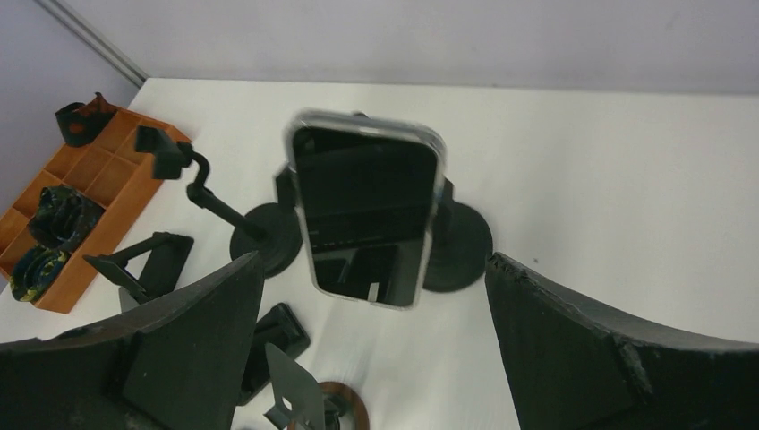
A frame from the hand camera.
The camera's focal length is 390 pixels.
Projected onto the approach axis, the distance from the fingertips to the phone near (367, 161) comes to 2.0 inches.
